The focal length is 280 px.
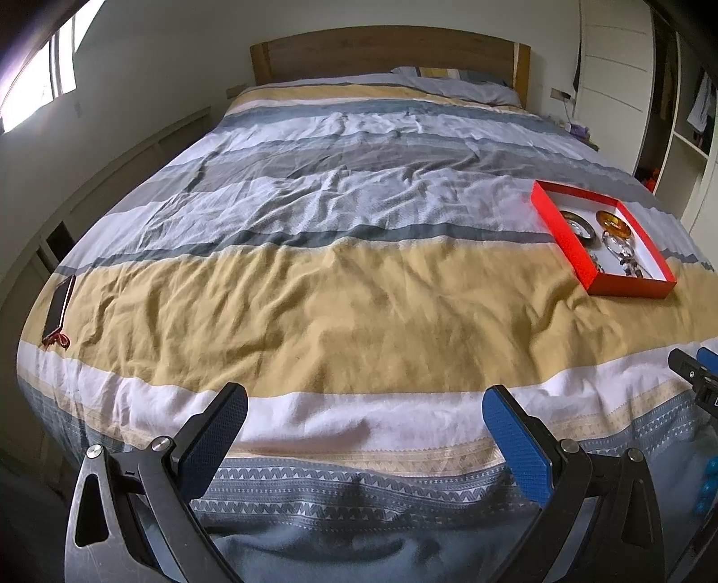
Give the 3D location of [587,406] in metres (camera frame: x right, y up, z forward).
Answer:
(0.167, -0.076, 0.147)

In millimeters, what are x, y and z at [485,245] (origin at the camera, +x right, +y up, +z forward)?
(135, 67, 284)

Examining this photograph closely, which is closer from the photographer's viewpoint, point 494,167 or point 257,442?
point 257,442

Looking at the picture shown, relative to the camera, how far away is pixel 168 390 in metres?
0.188

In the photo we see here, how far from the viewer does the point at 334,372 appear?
0.193 meters

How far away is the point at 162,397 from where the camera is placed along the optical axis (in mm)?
183

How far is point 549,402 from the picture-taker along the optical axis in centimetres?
15.3

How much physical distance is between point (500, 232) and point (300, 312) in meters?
0.253

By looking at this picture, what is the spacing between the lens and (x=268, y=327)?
23.0 cm

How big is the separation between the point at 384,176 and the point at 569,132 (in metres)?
1.905

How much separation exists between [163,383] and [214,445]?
0.184 meters

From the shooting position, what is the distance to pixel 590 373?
0.179 metres

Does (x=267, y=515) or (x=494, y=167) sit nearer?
(x=267, y=515)

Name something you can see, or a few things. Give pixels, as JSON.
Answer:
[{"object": "phone", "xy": [59, 305]}]

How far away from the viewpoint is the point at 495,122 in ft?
2.537

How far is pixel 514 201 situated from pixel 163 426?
0.511 m

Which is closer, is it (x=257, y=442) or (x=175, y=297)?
(x=257, y=442)

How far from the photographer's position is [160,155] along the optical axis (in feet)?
3.714
